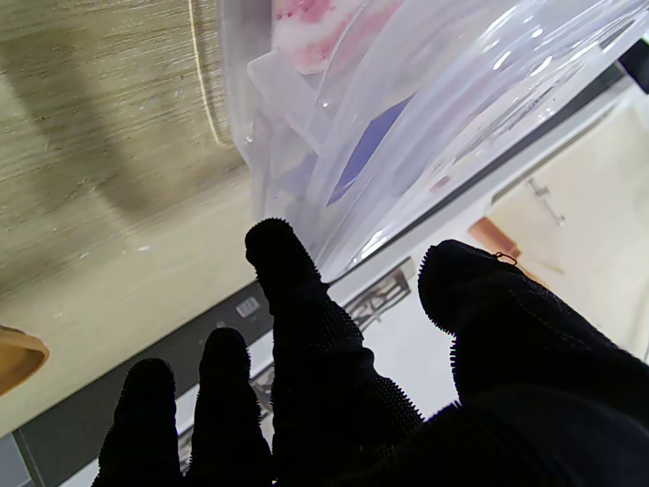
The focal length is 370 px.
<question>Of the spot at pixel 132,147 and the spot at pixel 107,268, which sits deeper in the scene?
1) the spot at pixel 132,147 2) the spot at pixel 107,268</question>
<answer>2)</answer>
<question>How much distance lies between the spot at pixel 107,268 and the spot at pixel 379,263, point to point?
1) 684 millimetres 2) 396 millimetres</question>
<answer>2)</answer>
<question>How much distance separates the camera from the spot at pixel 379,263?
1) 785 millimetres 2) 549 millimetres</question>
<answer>2)</answer>
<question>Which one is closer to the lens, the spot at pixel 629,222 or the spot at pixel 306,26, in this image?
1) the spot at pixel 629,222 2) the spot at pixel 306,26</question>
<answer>2)</answer>
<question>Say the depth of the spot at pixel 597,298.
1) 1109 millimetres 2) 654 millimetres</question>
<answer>2)</answer>
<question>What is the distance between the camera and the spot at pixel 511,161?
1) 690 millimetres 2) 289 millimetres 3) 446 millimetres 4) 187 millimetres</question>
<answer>1)</answer>
